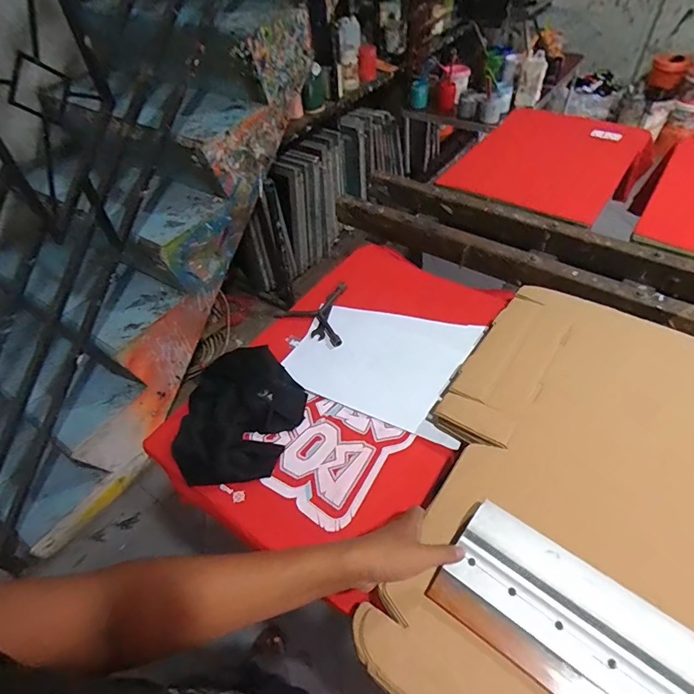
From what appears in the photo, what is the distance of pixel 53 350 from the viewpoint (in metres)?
1.400

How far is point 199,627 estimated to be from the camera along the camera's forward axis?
374 millimetres

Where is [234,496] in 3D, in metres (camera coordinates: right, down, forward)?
(-0.158, 0.209, 0.600)

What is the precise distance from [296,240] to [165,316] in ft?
2.794

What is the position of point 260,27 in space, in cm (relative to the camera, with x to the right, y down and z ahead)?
(-25.8, -95.0, 127.7)

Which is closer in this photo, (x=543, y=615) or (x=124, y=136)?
(x=543, y=615)

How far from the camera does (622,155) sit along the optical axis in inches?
47.99

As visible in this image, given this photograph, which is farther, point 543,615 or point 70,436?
point 70,436

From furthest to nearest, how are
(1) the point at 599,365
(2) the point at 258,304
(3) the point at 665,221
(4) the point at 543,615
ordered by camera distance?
(2) the point at 258,304 → (3) the point at 665,221 → (1) the point at 599,365 → (4) the point at 543,615

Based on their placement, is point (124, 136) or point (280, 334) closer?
point (280, 334)

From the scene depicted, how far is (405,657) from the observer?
0.444m

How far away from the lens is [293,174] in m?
1.845

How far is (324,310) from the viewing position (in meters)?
0.830

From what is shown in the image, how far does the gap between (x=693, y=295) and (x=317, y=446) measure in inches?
29.89

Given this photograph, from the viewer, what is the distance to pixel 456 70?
2.007 m

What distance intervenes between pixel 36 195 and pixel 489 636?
1.750 meters

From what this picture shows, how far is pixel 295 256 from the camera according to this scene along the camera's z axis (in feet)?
6.872

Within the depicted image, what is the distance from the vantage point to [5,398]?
1.513 m

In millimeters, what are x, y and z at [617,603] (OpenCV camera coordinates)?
(275, 261, 437)

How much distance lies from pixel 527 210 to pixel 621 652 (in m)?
0.836

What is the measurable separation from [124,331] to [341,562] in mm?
1180

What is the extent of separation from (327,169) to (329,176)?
46mm

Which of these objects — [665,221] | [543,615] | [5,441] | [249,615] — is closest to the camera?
[249,615]
